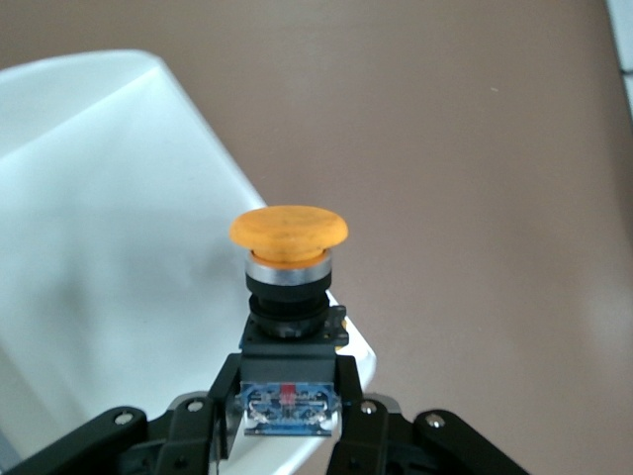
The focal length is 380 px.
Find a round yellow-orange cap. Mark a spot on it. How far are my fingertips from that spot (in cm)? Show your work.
Where the fingertips would meet: at (293, 378), depth ≈ 16.4 cm
Round yellow-orange cap: at (282, 235), depth ≈ 12.1 cm
Ahead = object depth − fingertip depth = 12.1 − 16.4 = -4.3 cm
Right of the fingertips ≈ -0.1 cm
Down from the fingertips ≈ -6.1 cm
Straight-line distance = √(ahead² + right² + down²) = √((-4.3)² + (-0.1)² + (-6.1)²) = 7.5 cm
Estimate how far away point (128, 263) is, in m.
0.264
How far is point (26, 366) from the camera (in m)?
0.251
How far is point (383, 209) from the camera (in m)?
0.490
